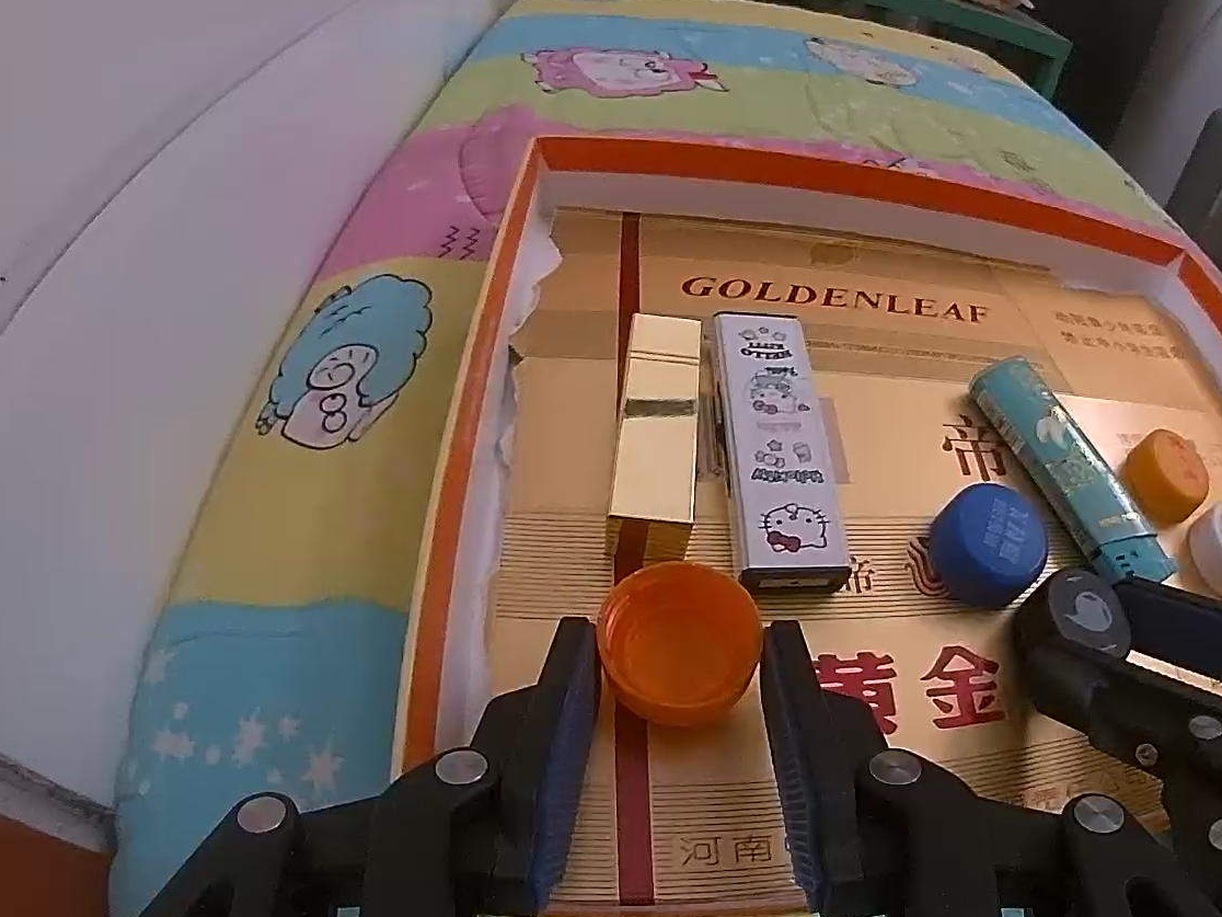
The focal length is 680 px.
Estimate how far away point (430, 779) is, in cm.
7.5
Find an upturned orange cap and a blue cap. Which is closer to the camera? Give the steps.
Upturned orange cap: at (682, 656), depth ≈ 12.6 cm
Blue cap: at (989, 541), depth ≈ 14.8 cm
Comparison: 12.6 < 14.8
Answer: upturned orange cap
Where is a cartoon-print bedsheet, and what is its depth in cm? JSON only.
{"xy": [348, 328], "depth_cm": 19.0}
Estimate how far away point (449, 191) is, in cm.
24.8
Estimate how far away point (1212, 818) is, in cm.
7.4
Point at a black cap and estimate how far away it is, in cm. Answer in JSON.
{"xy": [1076, 612], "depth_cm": 13.8}
